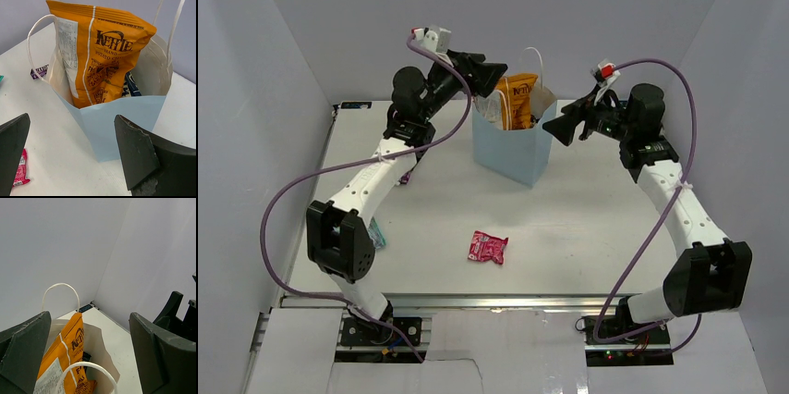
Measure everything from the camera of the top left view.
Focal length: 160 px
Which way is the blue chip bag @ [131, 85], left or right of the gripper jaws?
Right
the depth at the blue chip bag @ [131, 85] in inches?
12.3 inches
